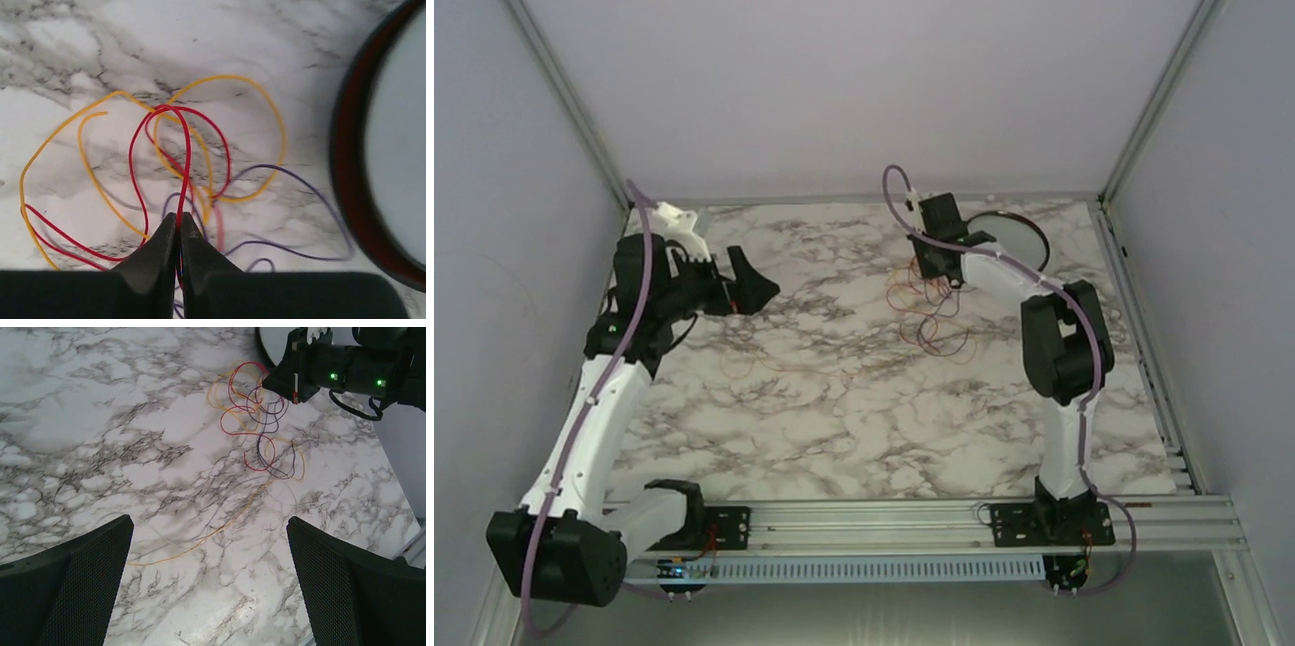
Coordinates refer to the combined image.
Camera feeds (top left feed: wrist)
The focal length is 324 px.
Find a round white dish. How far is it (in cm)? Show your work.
Position in the image: (413, 146)
Edge pixels: (387, 16), (387, 273)
Size in the image = 273 - 16 = 257 px
Physical size ≈ 15.7 cm
Depth = focal length × physical size / size in the image = 324 × 15.7 / 257 = 19.8 cm
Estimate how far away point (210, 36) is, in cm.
20.4
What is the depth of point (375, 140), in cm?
20.0
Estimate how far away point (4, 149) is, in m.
0.203
